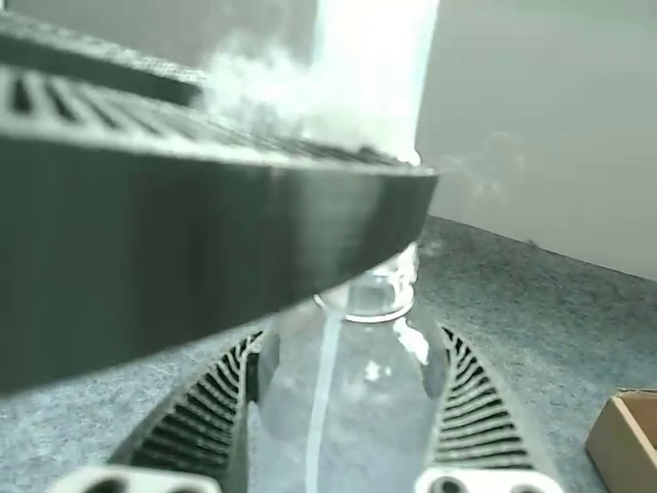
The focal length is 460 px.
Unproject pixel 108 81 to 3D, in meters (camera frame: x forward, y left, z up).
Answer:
(0.088, 0.044, 0.031)

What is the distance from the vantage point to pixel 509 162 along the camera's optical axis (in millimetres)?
426

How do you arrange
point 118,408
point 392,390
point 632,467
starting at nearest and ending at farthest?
point 392,390 → point 632,467 → point 118,408

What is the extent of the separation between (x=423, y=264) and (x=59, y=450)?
28.6 cm

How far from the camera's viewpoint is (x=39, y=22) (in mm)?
587

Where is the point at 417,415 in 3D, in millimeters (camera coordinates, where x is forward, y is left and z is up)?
(103, -17, -37)

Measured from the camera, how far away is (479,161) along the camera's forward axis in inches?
17.22

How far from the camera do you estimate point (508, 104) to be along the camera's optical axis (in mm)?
405

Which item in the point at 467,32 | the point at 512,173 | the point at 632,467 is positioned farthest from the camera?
the point at 512,173

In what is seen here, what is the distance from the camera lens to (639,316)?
367mm

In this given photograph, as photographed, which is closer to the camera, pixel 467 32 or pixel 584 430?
pixel 584 430

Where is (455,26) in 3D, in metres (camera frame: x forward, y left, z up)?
(0.395, -0.097, 0.188)

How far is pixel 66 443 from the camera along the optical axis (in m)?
0.230

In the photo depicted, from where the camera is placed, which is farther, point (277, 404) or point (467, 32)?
point (467, 32)

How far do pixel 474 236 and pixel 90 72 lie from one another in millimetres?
406

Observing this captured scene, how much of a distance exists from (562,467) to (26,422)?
0.920ft

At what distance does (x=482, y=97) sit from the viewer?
411 millimetres

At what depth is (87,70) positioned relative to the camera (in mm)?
87

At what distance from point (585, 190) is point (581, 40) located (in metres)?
0.124

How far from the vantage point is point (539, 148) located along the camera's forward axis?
410 mm

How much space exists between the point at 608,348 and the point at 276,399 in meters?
0.305

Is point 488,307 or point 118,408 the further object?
point 488,307

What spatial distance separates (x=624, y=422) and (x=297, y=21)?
0.418 metres
